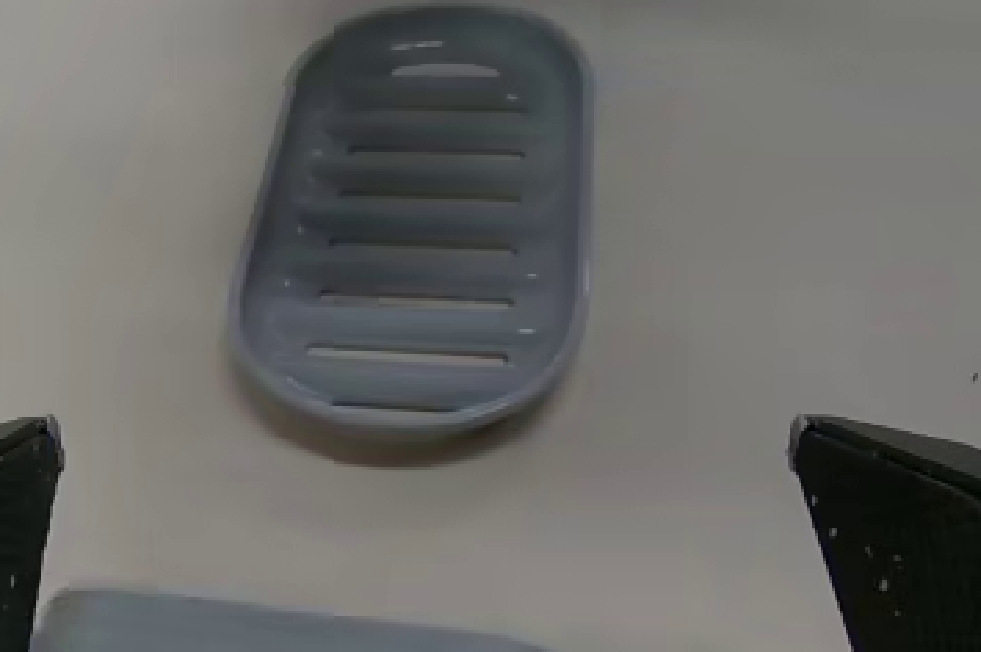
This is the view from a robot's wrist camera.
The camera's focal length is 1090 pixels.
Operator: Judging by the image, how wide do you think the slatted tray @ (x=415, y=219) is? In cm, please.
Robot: That'd be about 5.7 cm.
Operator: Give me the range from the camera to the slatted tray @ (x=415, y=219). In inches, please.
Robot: It's about 7.2 in away.
